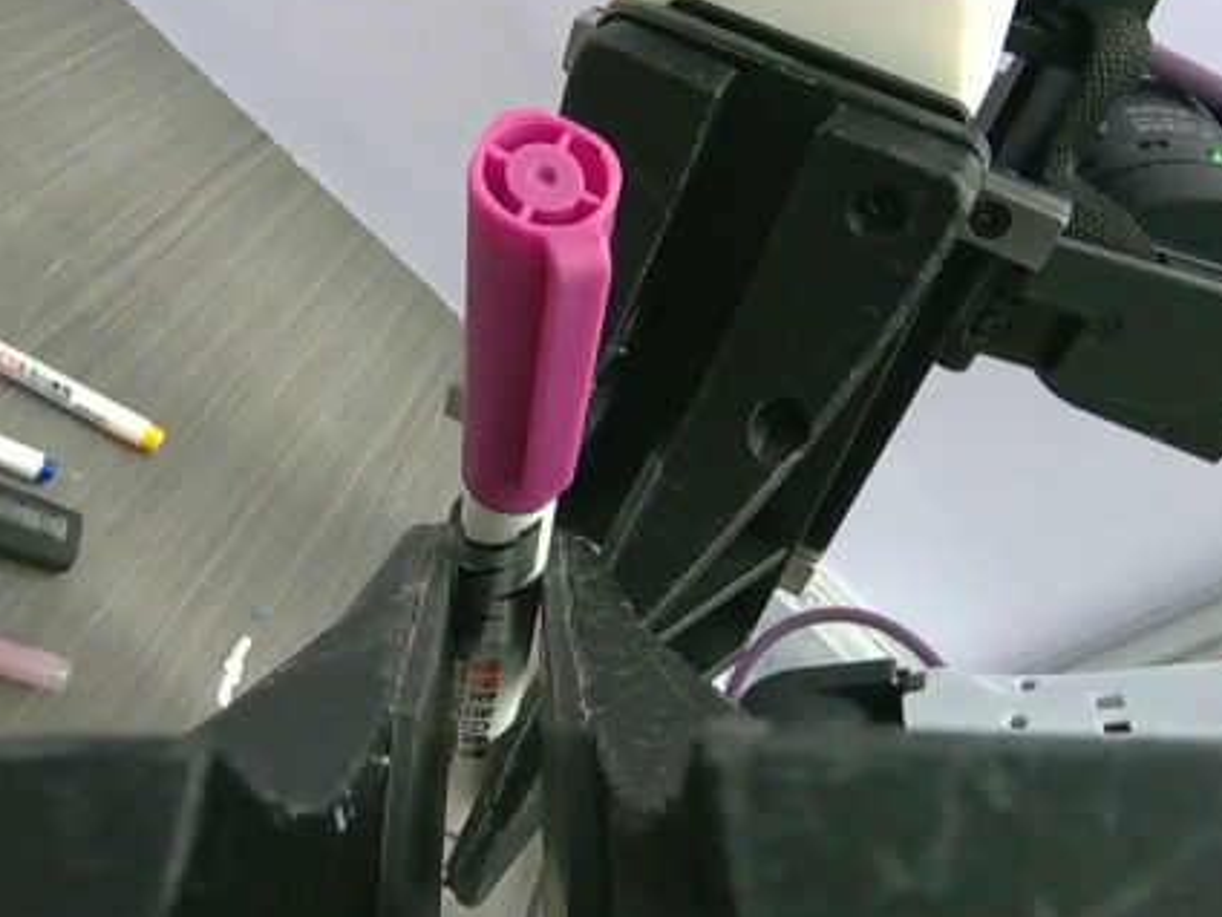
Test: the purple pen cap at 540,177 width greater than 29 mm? no
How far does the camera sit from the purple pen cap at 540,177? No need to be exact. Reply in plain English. The camera's distance to the purple pen cap at 540,177 comes out to 92 mm.
